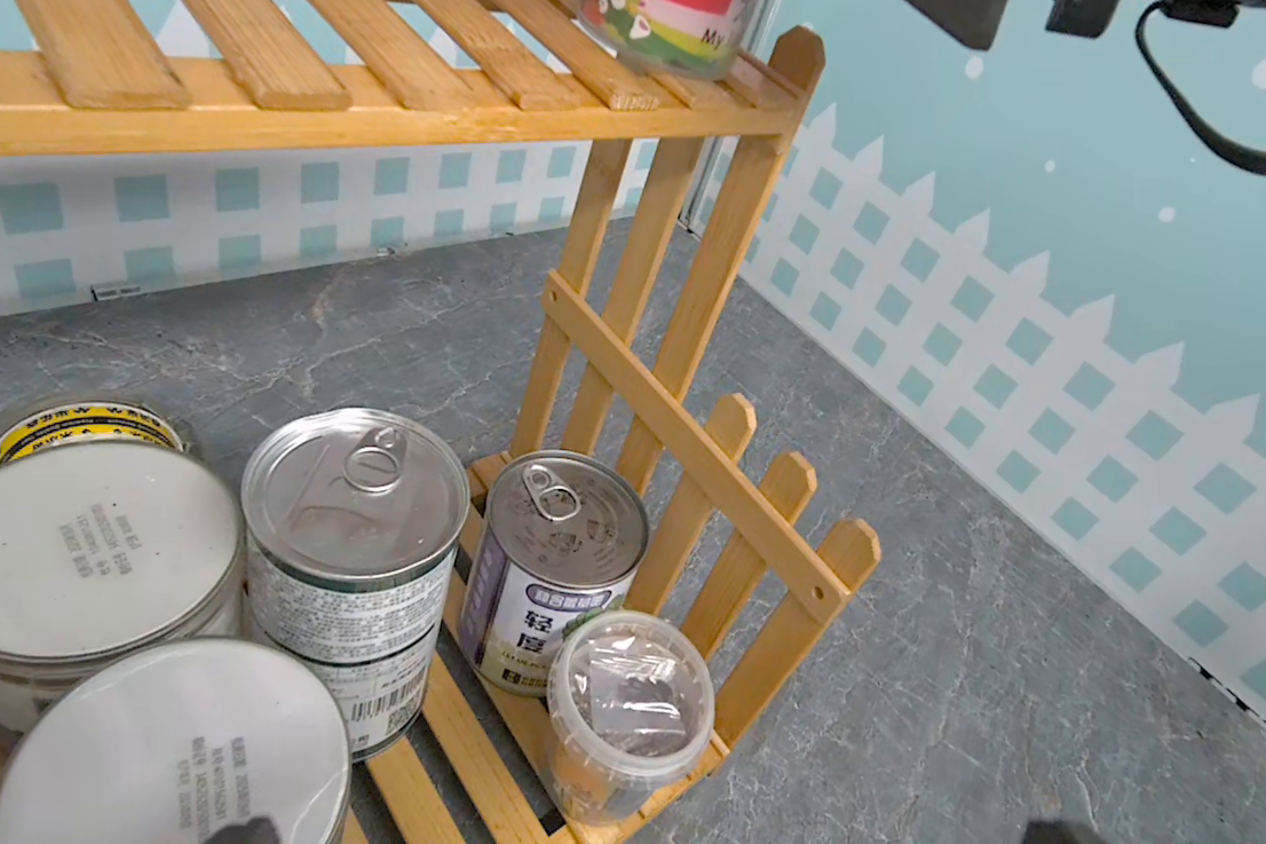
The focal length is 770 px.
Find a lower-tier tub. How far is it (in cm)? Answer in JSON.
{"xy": [626, 702], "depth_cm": 31.1}
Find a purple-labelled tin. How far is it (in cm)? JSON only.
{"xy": [562, 558], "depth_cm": 32.8}
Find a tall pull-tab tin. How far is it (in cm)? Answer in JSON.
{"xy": [354, 499], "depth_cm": 26.8}
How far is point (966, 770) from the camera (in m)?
0.446
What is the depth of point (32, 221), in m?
0.468
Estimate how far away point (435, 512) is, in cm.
27.5
